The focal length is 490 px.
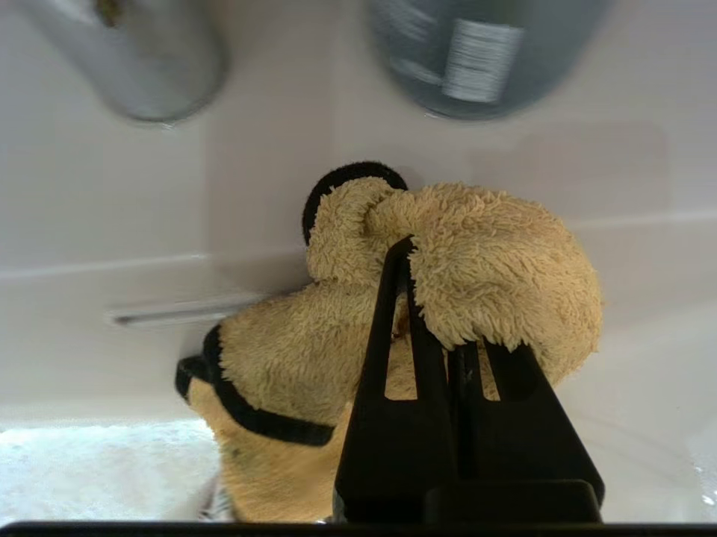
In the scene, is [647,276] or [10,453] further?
[10,453]

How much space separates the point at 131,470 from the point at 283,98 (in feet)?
0.653

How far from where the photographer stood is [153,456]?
25.3 centimetres

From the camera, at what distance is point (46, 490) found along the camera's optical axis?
25.7 centimetres

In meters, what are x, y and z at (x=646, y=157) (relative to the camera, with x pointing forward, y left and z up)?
(0.175, -0.107, 0.041)

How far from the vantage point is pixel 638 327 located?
0.207 meters

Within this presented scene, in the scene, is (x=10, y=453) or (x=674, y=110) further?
(x=10, y=453)

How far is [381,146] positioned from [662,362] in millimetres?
158

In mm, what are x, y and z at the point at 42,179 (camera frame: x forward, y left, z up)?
(214, 133, 38)

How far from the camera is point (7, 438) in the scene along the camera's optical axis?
0.262 m

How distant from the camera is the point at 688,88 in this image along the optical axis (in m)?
0.184

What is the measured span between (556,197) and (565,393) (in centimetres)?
10.3

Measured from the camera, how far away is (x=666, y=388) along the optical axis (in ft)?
0.688

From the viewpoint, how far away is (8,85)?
232 millimetres

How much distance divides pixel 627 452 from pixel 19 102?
0.318 m

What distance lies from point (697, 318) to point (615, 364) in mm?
40

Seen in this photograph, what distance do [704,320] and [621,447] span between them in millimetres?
69

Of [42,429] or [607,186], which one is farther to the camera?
[42,429]

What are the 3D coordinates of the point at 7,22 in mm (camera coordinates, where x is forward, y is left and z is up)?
(221, 151, 106)

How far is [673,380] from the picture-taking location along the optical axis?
20.9 centimetres

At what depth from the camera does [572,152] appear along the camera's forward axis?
0.180m
